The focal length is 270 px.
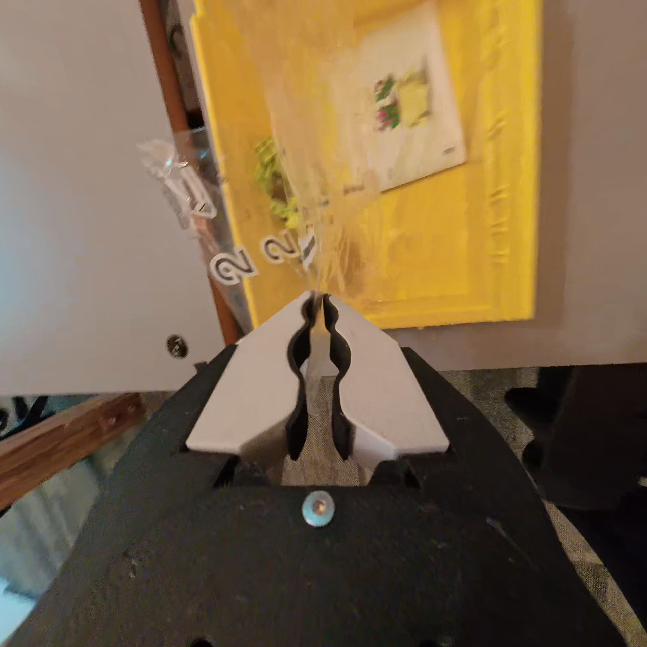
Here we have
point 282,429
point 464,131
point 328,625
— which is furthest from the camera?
point 464,131

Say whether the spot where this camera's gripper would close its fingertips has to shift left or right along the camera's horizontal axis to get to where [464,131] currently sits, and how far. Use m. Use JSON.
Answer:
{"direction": "right", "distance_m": 0.131}

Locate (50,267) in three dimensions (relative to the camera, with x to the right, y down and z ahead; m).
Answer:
(-0.392, -0.081, 0.389)

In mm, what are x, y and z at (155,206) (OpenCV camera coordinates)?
(-200, -140, 324)

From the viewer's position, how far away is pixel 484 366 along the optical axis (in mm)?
298

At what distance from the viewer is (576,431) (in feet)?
1.06

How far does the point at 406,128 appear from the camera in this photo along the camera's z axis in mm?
261

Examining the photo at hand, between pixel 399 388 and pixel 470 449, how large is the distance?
2.3cm

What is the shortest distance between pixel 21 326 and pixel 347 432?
2.007ft

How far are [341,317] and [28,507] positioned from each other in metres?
3.36

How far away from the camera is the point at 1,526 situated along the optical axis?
2310 mm

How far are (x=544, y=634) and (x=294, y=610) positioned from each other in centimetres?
3.5

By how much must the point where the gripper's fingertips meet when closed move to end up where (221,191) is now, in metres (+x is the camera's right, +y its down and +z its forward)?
(-0.078, -0.086, 0.055)

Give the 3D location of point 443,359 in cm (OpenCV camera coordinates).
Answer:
(13.6, 4.0, 30.8)

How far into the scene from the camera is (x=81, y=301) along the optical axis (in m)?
0.39

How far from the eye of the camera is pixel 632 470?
32.0cm

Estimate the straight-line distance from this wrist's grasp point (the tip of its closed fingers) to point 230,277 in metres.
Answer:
0.09

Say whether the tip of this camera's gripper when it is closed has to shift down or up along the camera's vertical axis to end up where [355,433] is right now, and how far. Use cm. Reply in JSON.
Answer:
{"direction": "down", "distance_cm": 4.3}

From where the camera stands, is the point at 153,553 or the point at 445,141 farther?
the point at 445,141

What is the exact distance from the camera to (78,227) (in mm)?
360

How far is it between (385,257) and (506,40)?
0.17 meters

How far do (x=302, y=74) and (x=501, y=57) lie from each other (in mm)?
151

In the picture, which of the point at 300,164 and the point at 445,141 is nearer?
the point at 300,164

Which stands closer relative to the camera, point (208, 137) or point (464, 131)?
point (208, 137)

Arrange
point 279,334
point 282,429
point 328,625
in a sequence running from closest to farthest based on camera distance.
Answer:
point 328,625, point 282,429, point 279,334

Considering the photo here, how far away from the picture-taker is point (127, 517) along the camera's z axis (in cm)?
5.2

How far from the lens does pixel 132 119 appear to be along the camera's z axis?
305 mm
